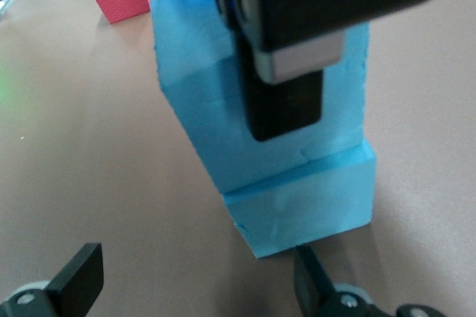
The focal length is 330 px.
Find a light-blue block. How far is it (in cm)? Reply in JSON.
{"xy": [321, 199], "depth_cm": 14.3}
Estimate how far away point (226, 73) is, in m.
0.09
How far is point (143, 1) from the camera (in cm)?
39.7
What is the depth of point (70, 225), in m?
0.22
